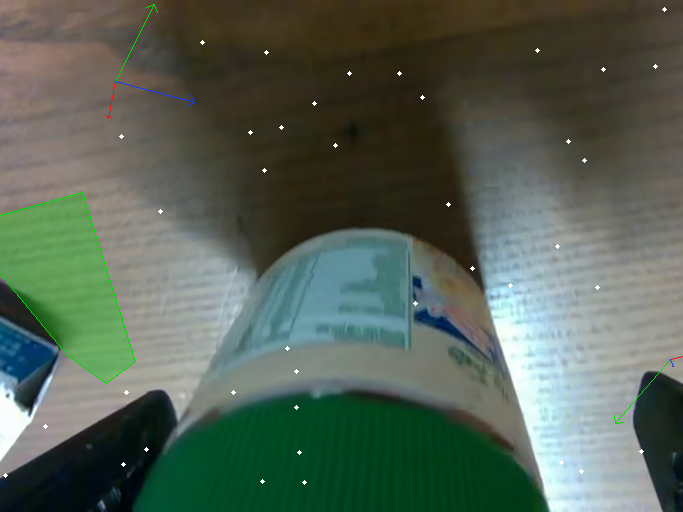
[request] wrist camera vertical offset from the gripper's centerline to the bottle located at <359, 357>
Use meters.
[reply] 0.027 m up
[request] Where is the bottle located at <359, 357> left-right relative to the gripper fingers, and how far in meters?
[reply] 0.005 m left
